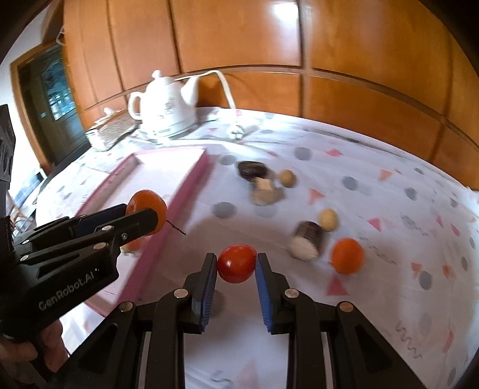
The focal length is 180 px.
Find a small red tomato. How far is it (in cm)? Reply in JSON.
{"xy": [236, 261], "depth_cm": 11.4}
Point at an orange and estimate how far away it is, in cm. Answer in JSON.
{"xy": [346, 253], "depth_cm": 15.3}
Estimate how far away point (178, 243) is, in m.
0.208
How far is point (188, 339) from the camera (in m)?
0.132
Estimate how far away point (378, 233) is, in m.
0.193
